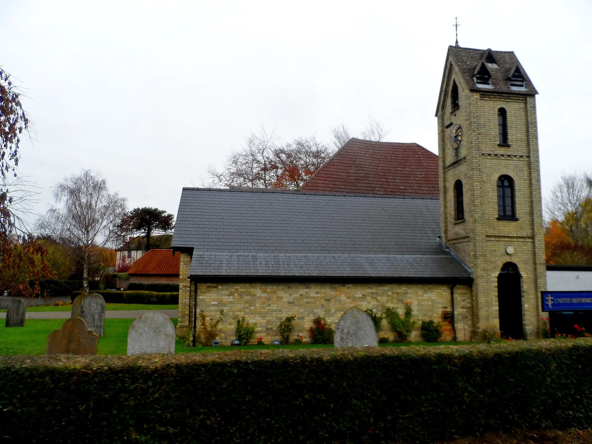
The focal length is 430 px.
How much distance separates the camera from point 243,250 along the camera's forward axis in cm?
1652

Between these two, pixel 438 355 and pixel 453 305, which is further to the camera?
pixel 453 305

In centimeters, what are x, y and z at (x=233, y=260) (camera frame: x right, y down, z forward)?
(-229, 143, 1568)

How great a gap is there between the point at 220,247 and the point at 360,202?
7569 millimetres

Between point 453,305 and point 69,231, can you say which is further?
point 69,231

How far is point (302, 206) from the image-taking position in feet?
65.0

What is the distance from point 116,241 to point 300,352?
40.7 meters

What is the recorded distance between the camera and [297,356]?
6328mm

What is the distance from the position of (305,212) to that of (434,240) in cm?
579

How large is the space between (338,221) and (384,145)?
1442 cm

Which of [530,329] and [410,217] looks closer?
[530,329]

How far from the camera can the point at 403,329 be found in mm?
15609

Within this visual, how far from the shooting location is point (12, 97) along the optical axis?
24.4ft

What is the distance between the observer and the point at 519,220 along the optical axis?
645 inches

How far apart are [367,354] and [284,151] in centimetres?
3831

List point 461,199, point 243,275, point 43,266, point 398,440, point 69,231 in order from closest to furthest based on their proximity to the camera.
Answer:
point 398,440 < point 43,266 < point 243,275 < point 461,199 < point 69,231

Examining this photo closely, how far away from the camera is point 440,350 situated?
6.91 meters

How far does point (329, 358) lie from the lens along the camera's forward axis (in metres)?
6.34

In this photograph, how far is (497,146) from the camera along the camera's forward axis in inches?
657

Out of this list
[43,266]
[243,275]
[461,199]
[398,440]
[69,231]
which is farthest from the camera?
[69,231]

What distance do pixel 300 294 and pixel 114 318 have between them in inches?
481

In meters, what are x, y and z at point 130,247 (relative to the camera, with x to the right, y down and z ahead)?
(-26.57, 4.15, 68.44)

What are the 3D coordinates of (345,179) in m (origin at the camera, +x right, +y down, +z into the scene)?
(3.26, -2.77, 28.08)
